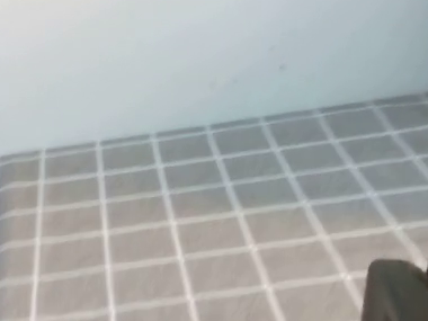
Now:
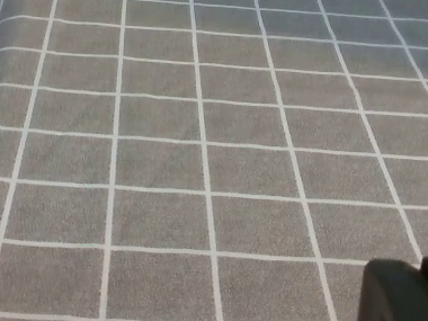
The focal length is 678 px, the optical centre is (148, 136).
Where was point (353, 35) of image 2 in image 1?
[321, 192]
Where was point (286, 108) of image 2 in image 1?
[274, 288]
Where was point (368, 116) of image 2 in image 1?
[353, 279]
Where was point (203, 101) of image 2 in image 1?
[194, 299]
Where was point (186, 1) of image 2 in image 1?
[160, 191]
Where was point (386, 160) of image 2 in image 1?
out of view
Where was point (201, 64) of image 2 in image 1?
[185, 257]
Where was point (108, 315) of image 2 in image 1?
out of view
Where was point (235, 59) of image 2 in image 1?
[216, 243]
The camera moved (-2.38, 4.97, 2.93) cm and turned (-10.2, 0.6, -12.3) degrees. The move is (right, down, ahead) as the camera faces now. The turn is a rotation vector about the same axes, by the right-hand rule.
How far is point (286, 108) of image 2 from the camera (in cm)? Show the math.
Match in image 1: (274, 288)
Lens distortion: small
Without the rotation = (274, 288) rotated by (10.2, -0.6, 12.3) degrees = (242, 187)
Disparity in y = 187 - 108 = 79 px
Pixels from centre = 187 - 136 = 51 px
Depth = (focal length * move down - pixels from centre * move ahead) / disparity = (678 * 4.97 - 51 * 2.93) / 79 = (3369.66 - 149.43) / 79 = 3220.23 / 79 = 40.8 cm
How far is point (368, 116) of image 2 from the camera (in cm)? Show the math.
Match in image 1: (353, 279)
Lens distortion: small
Without the rotation = (353, 279) rotated by (10.2, -0.6, 12.3) degrees = (319, 195)
Disparity in y = 195 - 116 = 79 px
Pixels from centre = 195 - 136 = 59 px
Depth = (focal length * move down - pixels from centre * move ahead) / disparity = (678 * 4.97 - 59 * 2.93) / 79 = (3369.66 - 172.87) / 79 = 3196.79 / 79 = 40.5 cm
